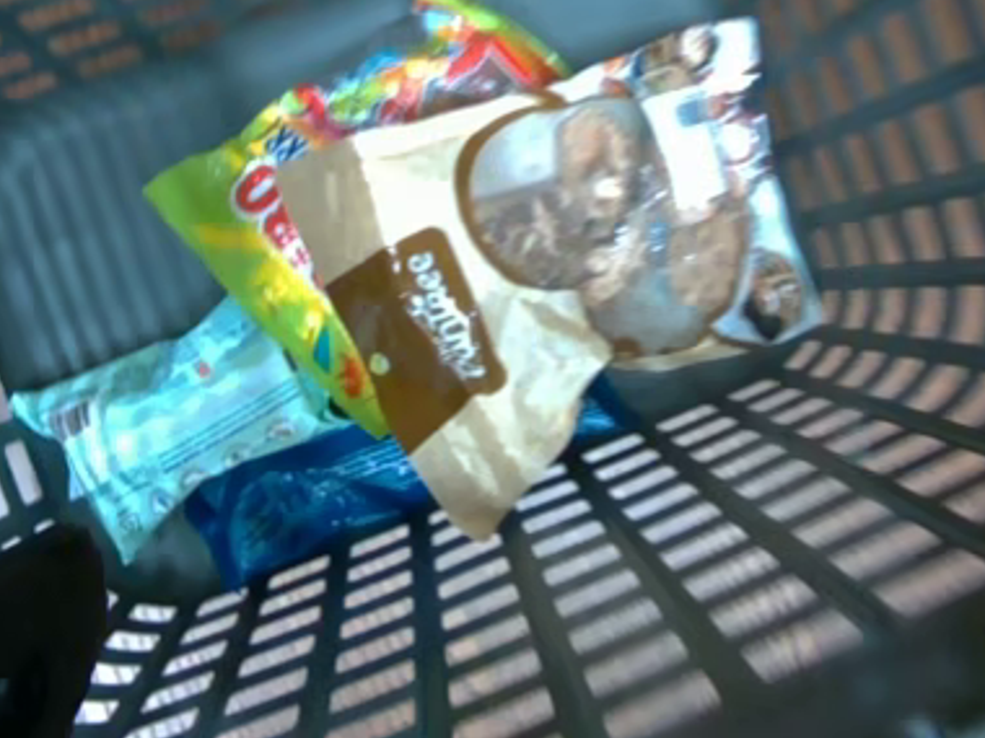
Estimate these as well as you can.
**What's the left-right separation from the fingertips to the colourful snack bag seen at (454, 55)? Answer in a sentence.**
The horizontal offset in the image from the tool tip to the colourful snack bag seen at (454, 55) is 3.5 cm left.

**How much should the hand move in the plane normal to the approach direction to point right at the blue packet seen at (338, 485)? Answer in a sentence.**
To line the gripper up with the blue packet seen at (338, 485) in its own frame, it should move 8.2 cm left and 16.2 cm down.

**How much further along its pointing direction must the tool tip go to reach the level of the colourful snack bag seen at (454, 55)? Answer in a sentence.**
The forward distance from the fingertips along the gripper's axis to the colourful snack bag seen at (454, 55) is 30.6 cm.

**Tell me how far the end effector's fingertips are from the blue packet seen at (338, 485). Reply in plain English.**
Straight-line range from the fingertips to the blue packet seen at (338, 485): 27.6 cm.

